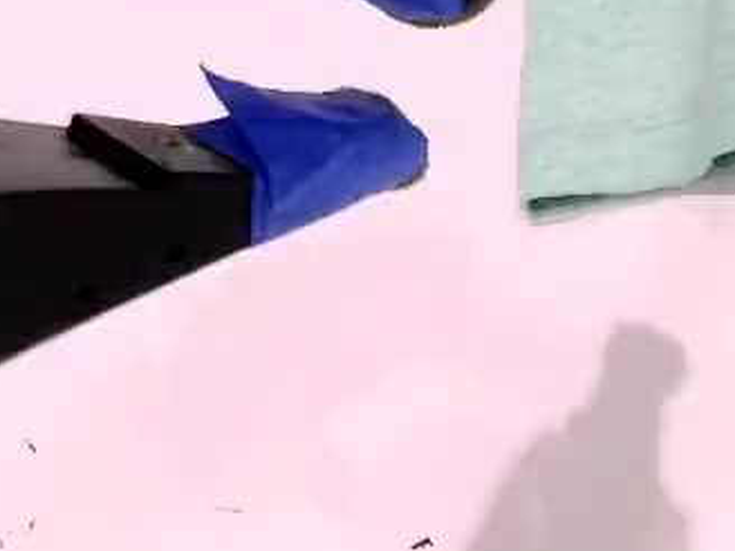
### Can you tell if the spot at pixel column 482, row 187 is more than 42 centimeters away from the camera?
nope

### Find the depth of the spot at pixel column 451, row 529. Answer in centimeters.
16.9 centimeters from the camera.

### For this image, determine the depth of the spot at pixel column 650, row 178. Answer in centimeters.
14.5 centimeters or so.

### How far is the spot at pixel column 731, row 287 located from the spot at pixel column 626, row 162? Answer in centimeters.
Straight line: 2.8 centimeters.

